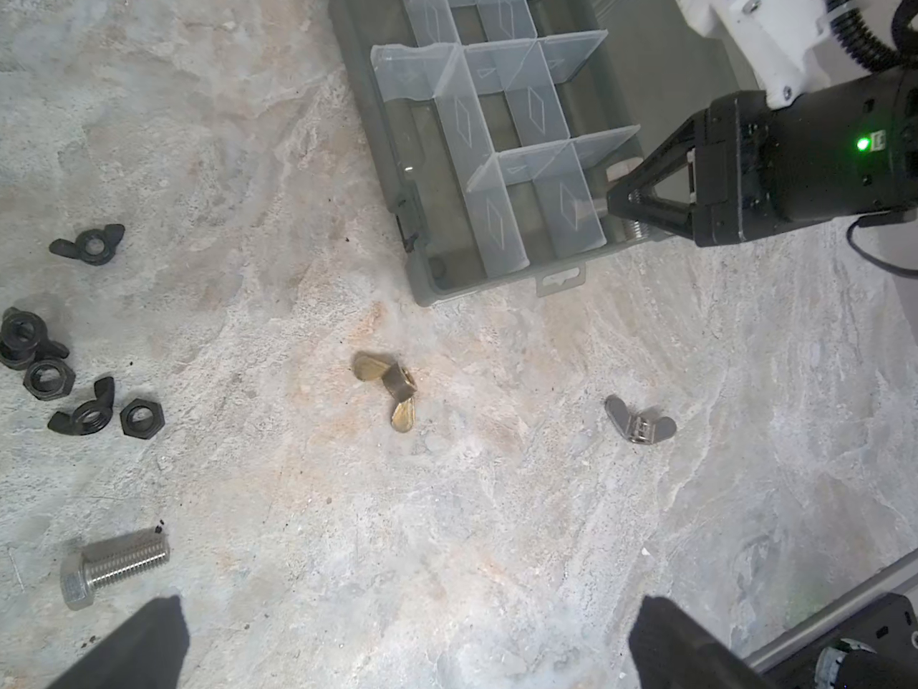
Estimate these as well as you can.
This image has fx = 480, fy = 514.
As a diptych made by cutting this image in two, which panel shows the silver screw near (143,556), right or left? Left.
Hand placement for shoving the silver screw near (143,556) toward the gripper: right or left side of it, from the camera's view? Left.
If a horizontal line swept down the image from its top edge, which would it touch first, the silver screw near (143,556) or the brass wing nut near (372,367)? The brass wing nut.
